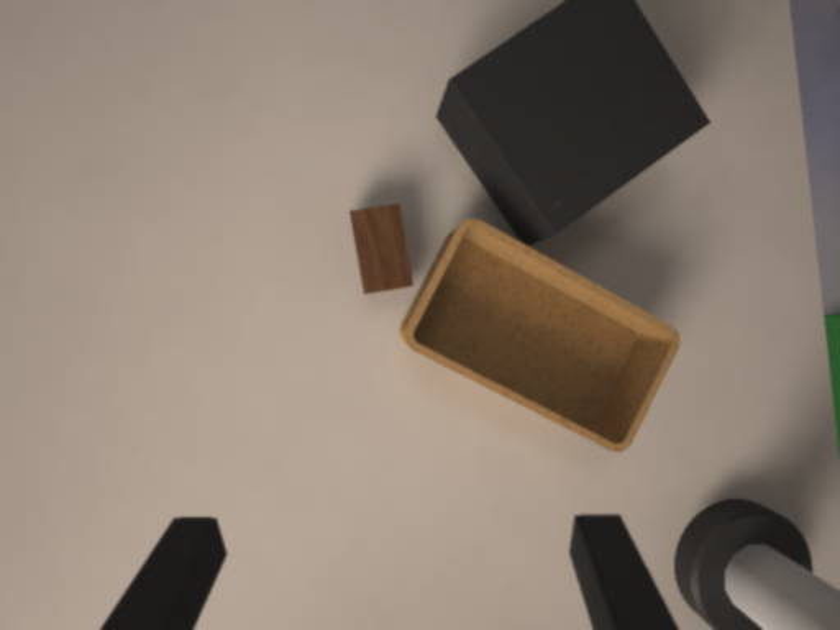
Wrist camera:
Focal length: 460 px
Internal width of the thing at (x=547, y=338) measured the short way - 7.3 cm
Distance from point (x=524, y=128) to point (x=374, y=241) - 10.5 cm
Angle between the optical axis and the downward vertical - 6°
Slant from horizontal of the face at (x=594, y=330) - 0°
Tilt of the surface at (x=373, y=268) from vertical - 90°
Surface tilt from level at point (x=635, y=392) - 90°
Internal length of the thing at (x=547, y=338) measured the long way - 14.1 cm
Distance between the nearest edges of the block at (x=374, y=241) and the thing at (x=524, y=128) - 5.5 cm
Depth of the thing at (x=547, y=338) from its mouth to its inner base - 3.8 cm
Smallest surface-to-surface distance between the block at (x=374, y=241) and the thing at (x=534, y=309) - 0.6 cm
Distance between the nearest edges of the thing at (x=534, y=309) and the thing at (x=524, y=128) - 1.0 cm
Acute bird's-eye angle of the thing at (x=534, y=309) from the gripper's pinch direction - 29°
